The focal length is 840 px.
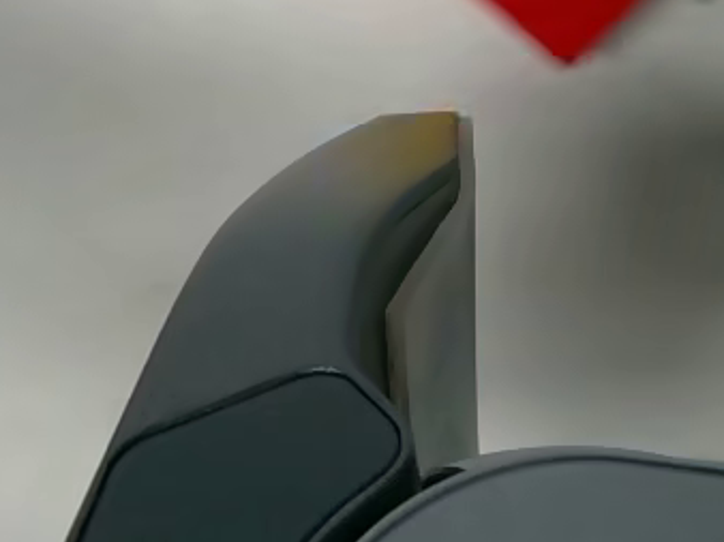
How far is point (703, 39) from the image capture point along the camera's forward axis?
25.3 cm

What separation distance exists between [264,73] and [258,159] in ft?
0.11

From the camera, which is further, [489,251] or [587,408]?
[587,408]

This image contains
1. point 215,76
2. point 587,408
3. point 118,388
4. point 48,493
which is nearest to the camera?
point 215,76

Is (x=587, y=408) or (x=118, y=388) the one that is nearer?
(x=587, y=408)

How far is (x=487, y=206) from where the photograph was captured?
298 mm

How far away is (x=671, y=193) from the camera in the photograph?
28.5cm

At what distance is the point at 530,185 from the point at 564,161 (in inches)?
0.59

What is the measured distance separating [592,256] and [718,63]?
3.27 inches

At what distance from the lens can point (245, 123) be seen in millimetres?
293

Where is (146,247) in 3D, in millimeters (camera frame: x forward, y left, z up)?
(331, 82, 9)

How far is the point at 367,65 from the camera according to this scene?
0.900 ft

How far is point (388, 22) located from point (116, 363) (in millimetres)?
194

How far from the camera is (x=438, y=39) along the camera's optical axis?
10.47 inches

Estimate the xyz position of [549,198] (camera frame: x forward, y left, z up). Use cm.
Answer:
(29.3, -6.7, 2.6)

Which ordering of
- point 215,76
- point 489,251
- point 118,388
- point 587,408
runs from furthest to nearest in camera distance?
point 118,388, point 587,408, point 489,251, point 215,76

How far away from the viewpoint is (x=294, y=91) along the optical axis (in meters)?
0.28

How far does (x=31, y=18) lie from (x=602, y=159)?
19.7cm

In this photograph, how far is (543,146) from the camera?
0.28 meters

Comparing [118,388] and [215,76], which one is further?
[118,388]

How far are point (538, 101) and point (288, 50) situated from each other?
0.09 m

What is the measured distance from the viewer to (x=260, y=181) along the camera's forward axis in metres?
0.31

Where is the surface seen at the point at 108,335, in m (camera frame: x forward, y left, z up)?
(0.361, 0.104, -0.026)
